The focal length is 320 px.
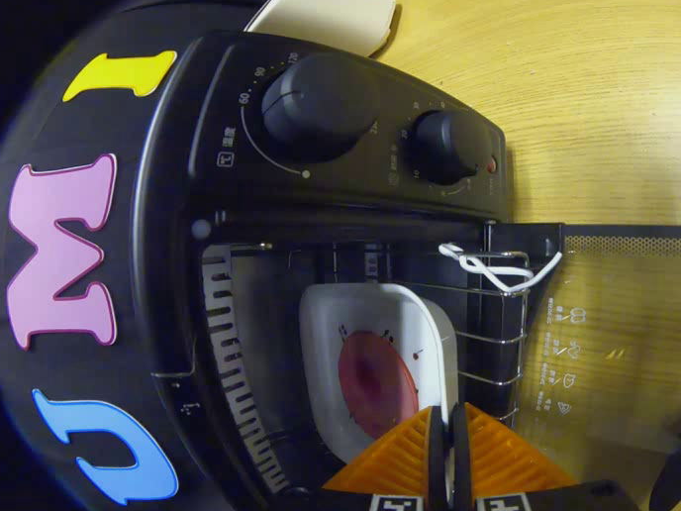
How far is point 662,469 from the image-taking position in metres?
0.08

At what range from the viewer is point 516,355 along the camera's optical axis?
15.1cm

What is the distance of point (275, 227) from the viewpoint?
100 mm

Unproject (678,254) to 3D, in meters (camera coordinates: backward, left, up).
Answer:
(-0.102, -0.174, 0.006)

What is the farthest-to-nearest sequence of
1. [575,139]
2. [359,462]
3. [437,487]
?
[575,139] → [359,462] → [437,487]

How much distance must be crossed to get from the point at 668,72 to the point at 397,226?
21.3 centimetres

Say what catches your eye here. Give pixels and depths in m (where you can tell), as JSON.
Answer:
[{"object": "wooden table", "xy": [680, 108], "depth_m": 0.091}, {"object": "white plate", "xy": [364, 326]}, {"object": "open toaster oven", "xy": [206, 207], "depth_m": 0.086}]

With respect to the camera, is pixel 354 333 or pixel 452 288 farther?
pixel 354 333

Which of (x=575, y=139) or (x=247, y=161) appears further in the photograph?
(x=575, y=139)

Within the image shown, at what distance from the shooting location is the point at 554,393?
0.16 m

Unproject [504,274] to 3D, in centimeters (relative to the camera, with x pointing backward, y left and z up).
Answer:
(-13.9, -7.7, -1.0)

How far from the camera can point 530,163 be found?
0.18 metres

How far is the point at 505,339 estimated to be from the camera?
0.495ft

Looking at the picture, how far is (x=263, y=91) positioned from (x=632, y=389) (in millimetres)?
246

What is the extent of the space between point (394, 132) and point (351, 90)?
34 mm

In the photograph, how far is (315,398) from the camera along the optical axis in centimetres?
23.8

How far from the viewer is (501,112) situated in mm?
202

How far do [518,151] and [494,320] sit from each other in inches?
5.44
